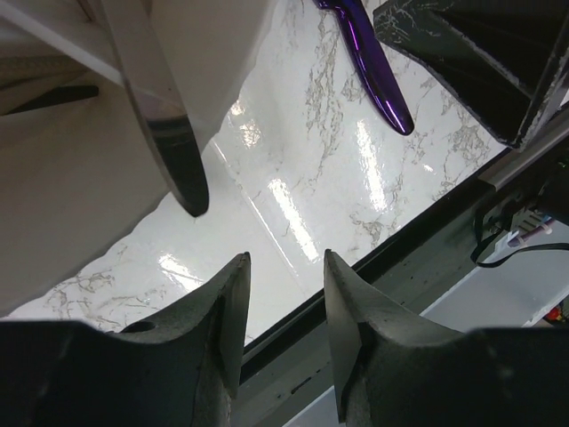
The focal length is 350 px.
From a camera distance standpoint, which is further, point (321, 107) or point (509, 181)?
point (509, 181)

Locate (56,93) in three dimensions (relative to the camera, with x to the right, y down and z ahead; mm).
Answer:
(-62, -32, 91)

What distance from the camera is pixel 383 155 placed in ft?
0.745

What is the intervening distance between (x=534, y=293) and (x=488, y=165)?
437 mm

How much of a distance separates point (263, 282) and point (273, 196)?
6.7 centimetres

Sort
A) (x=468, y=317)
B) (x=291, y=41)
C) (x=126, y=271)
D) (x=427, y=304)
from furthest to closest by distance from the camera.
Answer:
(x=468, y=317), (x=427, y=304), (x=126, y=271), (x=291, y=41)

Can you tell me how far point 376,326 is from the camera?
72 millimetres

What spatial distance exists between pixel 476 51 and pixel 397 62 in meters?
0.089

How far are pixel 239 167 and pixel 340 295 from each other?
3.94 inches

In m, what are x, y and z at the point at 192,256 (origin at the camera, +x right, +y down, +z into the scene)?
(-0.054, 0.023, 0.192)

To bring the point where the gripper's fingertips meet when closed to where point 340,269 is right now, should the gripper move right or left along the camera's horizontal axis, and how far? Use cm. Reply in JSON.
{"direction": "right", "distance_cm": 1.9}

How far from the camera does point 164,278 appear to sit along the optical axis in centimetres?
19.1

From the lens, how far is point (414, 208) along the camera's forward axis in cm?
27.9

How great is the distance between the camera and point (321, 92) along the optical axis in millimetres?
178

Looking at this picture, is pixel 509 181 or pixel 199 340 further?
pixel 509 181

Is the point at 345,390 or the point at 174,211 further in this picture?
the point at 174,211

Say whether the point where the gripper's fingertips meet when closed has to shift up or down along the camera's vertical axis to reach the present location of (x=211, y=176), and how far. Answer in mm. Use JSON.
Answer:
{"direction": "up", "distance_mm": 38}

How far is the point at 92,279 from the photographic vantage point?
0.553 ft

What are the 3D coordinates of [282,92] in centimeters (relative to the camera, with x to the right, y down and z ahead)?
(-0.4, -5.9, 16.7)

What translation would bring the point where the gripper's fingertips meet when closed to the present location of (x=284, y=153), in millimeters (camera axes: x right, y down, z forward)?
(-1, -51, 38)

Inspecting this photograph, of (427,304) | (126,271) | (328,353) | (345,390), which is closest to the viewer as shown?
(345,390)

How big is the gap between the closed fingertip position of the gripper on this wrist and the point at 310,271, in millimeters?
109

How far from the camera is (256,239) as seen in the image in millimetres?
210

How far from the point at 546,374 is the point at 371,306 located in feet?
0.189

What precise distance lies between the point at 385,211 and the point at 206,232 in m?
0.138

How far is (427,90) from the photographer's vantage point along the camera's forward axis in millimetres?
216

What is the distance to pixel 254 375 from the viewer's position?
28.9cm
